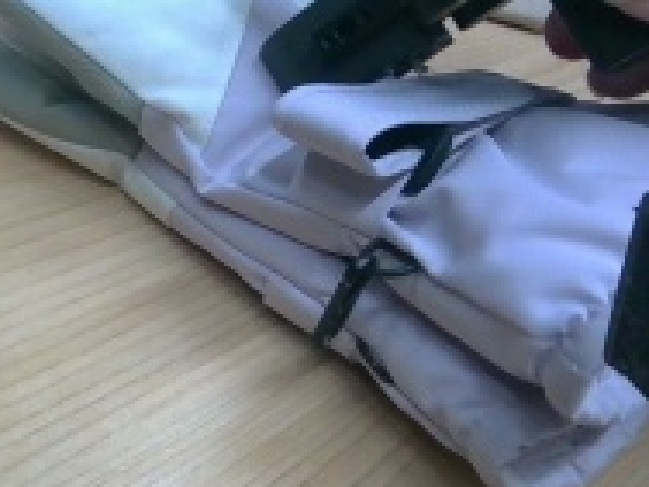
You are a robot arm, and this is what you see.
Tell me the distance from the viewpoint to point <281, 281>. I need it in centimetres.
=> Estimated at 20 centimetres.
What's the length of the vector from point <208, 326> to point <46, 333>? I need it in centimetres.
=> Roughly 4 centimetres.
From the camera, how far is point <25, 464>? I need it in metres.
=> About 0.15 metres.
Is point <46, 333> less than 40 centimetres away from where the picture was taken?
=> Yep
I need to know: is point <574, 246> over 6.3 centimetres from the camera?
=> Yep
